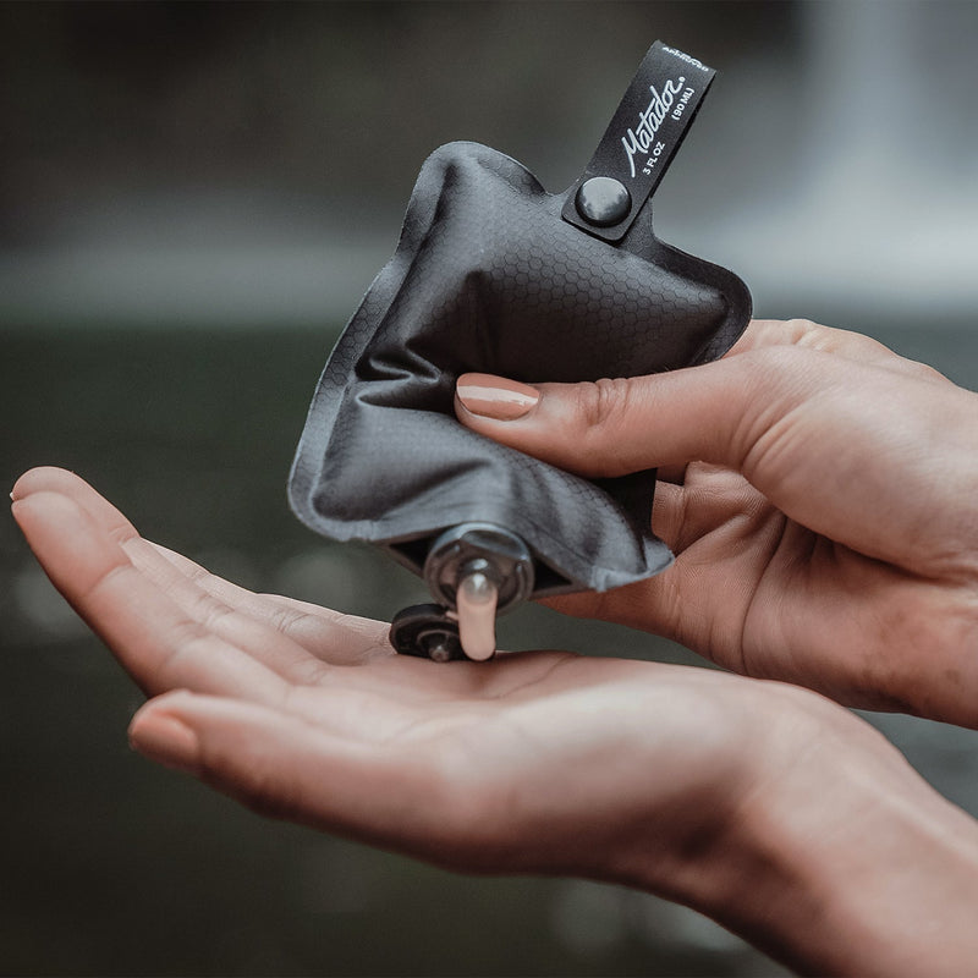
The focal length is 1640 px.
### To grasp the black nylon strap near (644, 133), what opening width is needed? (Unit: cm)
About 1.4cm.

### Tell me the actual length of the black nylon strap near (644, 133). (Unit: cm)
About 4.0cm.

